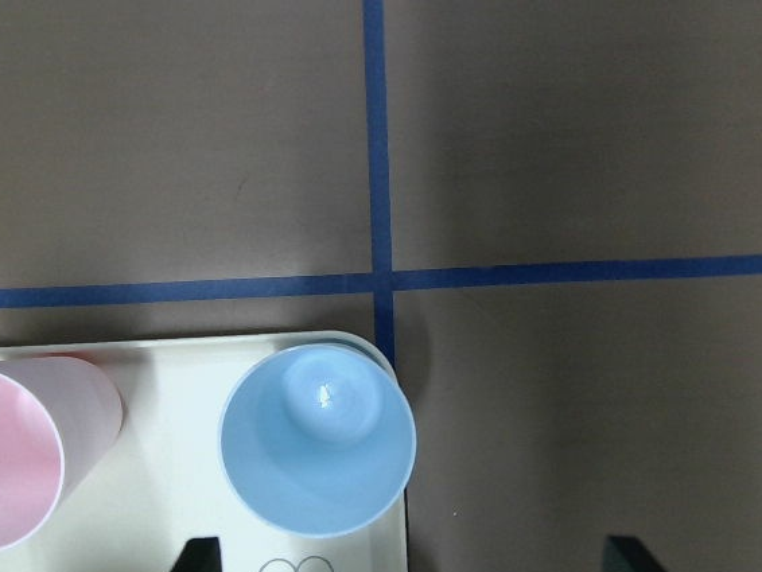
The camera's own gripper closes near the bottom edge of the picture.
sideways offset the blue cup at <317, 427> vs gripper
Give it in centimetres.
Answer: With respect to the gripper tips, the lateral displacement of the blue cup at <317, 427> is 4.1 cm to the left.
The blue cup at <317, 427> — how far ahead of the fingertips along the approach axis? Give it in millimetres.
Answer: Depth-wise, along the approach, the blue cup at <317, 427> lies in front of the fingers by 160 mm.
